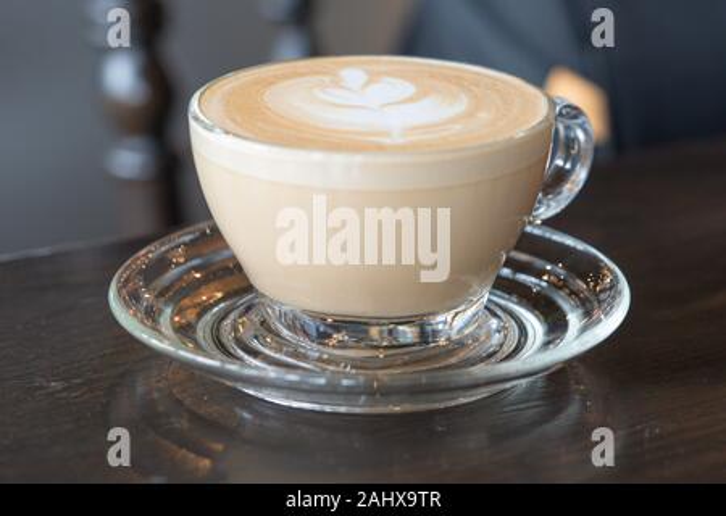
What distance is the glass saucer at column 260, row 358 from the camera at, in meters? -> Depth: 0.542 m.
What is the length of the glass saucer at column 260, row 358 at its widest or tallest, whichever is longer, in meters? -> 0.146 m.
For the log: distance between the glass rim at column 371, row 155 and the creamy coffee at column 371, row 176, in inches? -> 0.2 in or so.
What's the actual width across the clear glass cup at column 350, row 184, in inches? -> Something like 3.8 in.
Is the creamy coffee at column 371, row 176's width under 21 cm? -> yes
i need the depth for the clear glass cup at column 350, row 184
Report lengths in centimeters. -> Around 50.8 cm.
